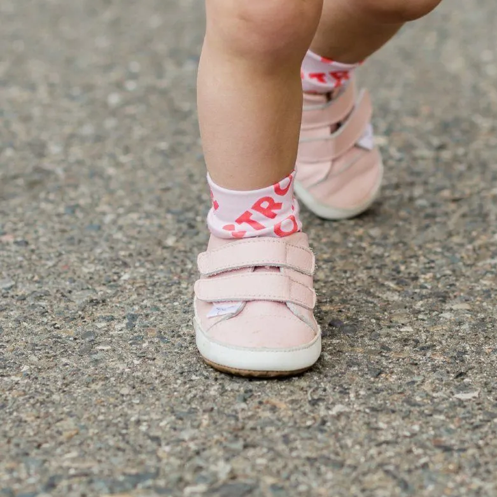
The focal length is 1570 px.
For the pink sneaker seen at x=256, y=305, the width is 2.6 in.
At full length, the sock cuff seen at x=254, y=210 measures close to 2.0 in.
